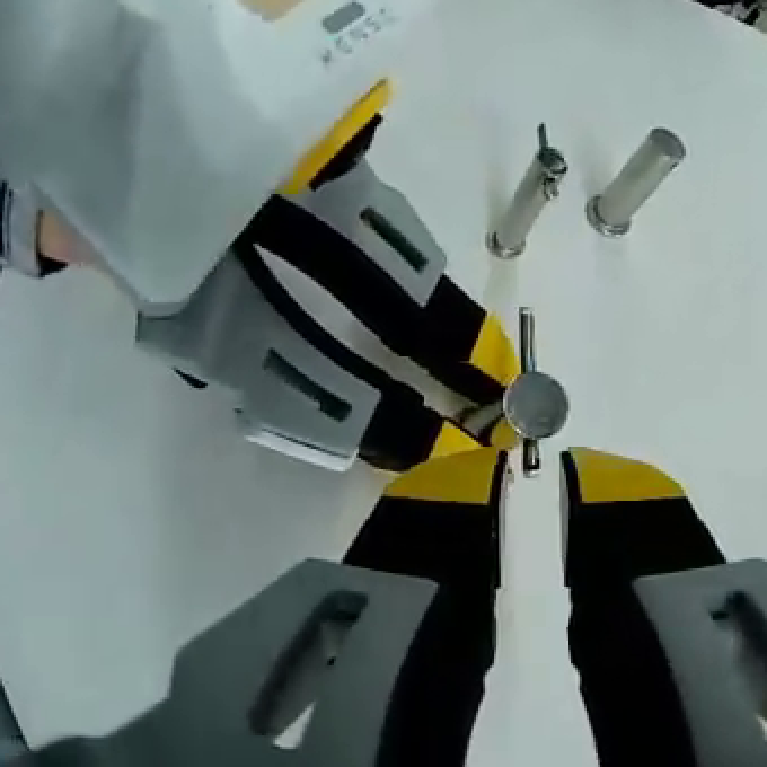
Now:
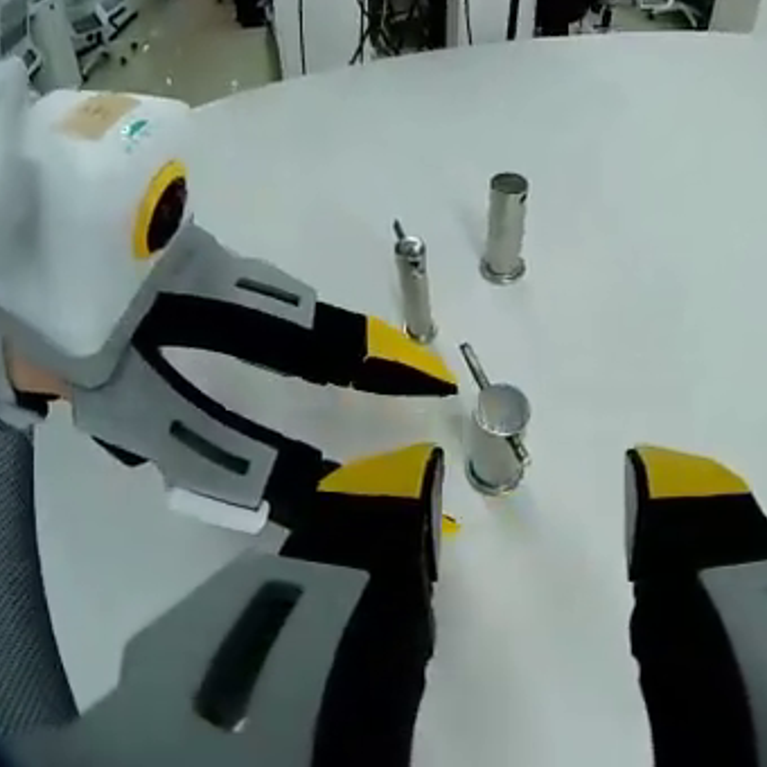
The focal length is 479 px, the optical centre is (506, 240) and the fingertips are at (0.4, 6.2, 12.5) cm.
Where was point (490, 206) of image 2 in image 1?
[636, 153]
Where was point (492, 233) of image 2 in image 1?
[622, 180]
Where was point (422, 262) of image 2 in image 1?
[557, 183]
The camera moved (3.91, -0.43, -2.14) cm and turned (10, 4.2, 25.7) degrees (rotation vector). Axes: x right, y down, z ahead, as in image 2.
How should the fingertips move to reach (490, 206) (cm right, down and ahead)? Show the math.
Same point in image 1: (636, 153)
Lens distortion: small
Without the rotation = (636, 153) rotated by (-10, -4.2, -25.7) degrees = (567, 197)
Parallax in x = 567 - 490 = 77 px
Pixels from centre = 567 - 506 = 61 px
Depth = (focal length · move right - pixels from centre · move ahead) / parallax = (479 · 3.91 - 61 · (-2.14)) / 77 = (1872.89 - (-130.54)) / 77 = 2003.43 / 77 = 26.0 cm
Right of the camera = (x - centre x) · depth / focal length = (490 - 506) · 26.0 / 479 = -0.9 cm
Down from the camera = (y - centre y) · depth / focal length = (206 - 240) · 26.0 / 479 = -1.8 cm
From the fingertips = (right, down, depth) - fingertips = (-0.9, -1.8, 26.0) - (0.4, 6.2, 12.5) = (-1.3, -8.0, 13.5) cm
Between the fingers? no
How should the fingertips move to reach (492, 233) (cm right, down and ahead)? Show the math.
Same point in image 1: (622, 180)
Lens distortion: small
Without the rotation = (622, 180) rotated by (-10, -4.2, -25.7) degrees = (567, 226)
Parallax in x = 567 - 492 = 75 px
Pixels from centre = 567 - 506 = 61 px
Depth = (focal length · move right - pixels from centre · move ahead) / parallax = (479 · 3.91 - 61 · (-2.14)) / 75 = (1872.89 - (-130.54)) / 75 = 2003.43 / 75 = 26.7 cm
Right of the camera = (x - centre x) · depth / focal length = (492 - 506) · 26.7 / 479 = -0.8 cm
Down from the camera = (y - centre y) · depth / focal length = (233 - 240) · 26.7 / 479 = -0.4 cm
From the fingertips = (right, down, depth) - fingertips = (-0.8, -0.4, 26.7) - (0.4, 6.2, 12.5) = (-1.2, -6.6, 14.2) cm
Between the fingers? no
